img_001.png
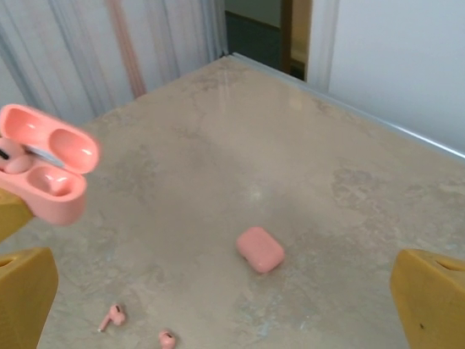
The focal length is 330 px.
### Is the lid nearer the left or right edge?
left

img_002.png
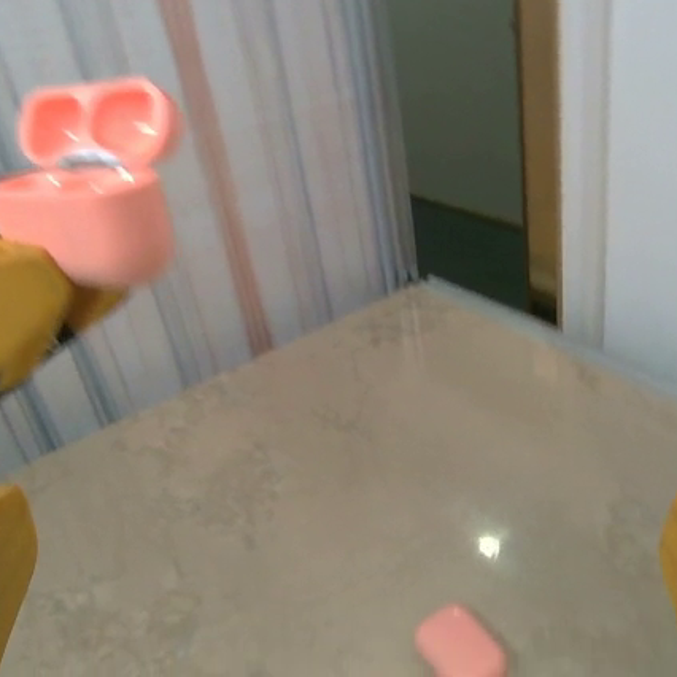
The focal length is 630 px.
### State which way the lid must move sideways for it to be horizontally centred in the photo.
right

